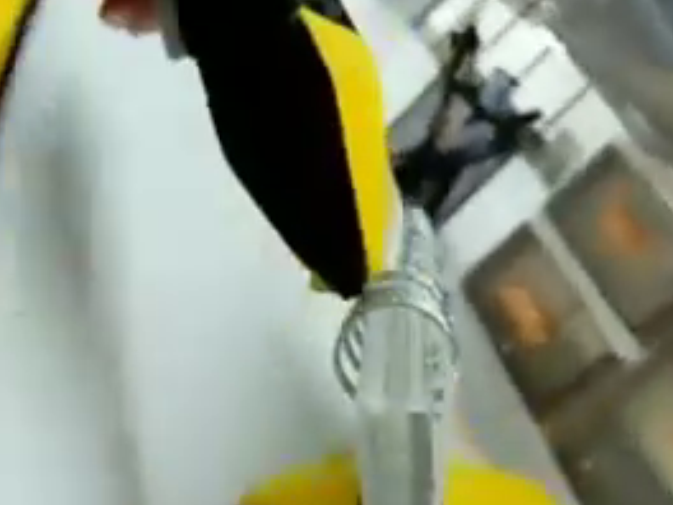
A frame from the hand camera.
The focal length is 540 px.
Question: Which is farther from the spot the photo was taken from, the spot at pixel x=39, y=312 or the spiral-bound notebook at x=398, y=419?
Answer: spot at pixel x=39, y=312

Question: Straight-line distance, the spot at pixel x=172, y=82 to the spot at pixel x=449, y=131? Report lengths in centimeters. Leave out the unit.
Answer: 17.9

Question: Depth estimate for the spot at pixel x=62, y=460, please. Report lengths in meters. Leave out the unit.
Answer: 0.110

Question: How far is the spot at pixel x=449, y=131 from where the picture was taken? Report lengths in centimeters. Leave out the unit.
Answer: 34.3

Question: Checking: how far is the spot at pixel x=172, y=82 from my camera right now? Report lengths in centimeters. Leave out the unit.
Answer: 27.6

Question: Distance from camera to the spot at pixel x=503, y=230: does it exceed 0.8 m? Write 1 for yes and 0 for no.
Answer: 0

